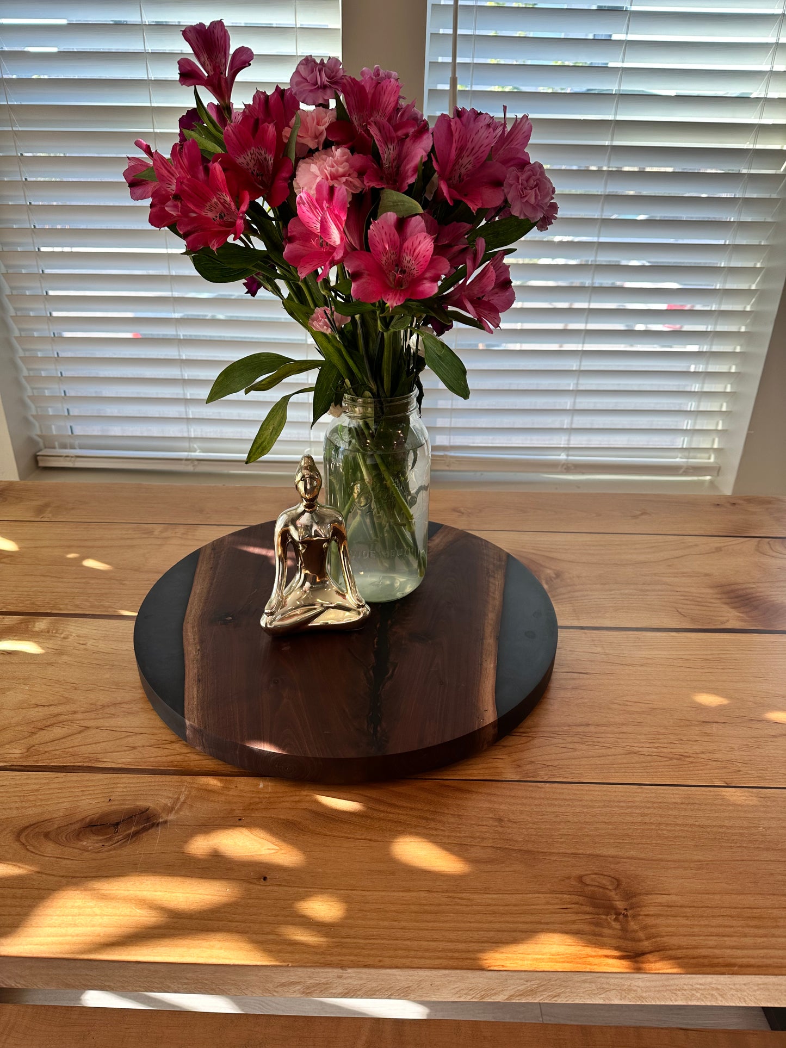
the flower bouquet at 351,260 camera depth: 783 mm
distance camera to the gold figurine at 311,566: 960 mm
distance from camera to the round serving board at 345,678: 915 mm
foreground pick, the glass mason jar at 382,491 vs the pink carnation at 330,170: the pink carnation
